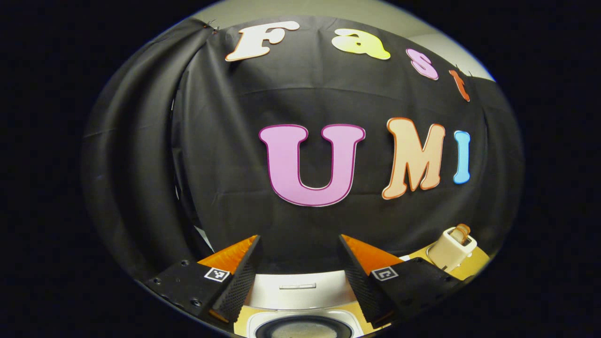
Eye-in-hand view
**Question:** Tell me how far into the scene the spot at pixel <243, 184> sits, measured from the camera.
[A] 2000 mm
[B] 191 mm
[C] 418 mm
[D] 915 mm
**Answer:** [C]

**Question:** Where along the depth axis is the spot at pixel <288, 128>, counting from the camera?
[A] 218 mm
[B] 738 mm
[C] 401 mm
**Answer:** [C]

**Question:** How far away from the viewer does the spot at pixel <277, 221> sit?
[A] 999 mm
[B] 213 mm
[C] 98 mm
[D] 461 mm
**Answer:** [D]

